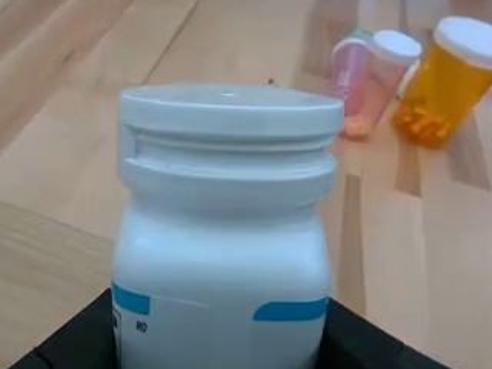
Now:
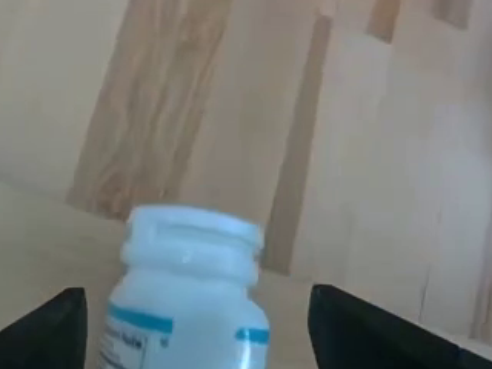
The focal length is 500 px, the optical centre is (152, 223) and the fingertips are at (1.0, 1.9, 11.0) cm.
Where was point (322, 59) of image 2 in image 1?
[357, 205]
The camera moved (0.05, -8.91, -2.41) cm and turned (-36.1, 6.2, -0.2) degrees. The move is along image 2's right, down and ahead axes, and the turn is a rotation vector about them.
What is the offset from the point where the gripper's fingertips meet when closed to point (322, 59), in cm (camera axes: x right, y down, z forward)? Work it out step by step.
Match in image 1: (357, 205)
Lens distortion: small
Without the rotation = (357, 205) rotated by (36.1, -6.2, 0.2) degrees = (340, -159)
Shift in y = -159 − 59 = -218 px
Pixels from centre = -159 − 223 = -382 px
Depth = (focal length × move down − pixels from centre × move ahead) / shift = (500 × (-8.91) − (-382) × (-2.41)) / (-218) = (-4455 − 920.62) / (-218) = -5375.62 / (-218) = 24.7 cm
Right of the camera = (x − centre x) × depth / focal length = (322 − 152) × 24.7 / 500 = 8.4 cm
Down from the camera = (y − centre y) × depth / focal length = (59 − 223) × 24.7 / 500 = -8.1 cm
From the fingertips = (right, down, depth) − fingertips = (8.4, -8.1, 24.7) − (1.0, 1.9, 11.0) = (7.4, -10.0, 13.7) cm
Would closing now pinch that exact spot? no
